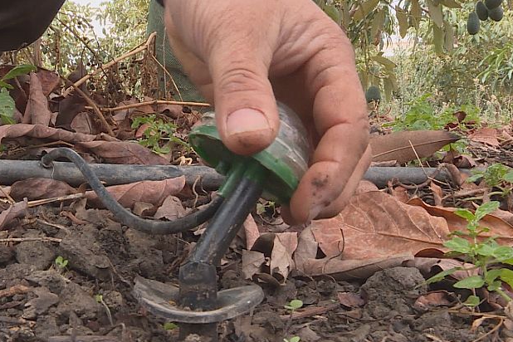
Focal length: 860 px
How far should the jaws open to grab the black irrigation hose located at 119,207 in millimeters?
6 mm.
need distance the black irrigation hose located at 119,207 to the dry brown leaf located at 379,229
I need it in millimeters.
134 mm.
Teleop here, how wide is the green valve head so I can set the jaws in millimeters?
48 mm.
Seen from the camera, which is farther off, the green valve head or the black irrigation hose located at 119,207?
The black irrigation hose.
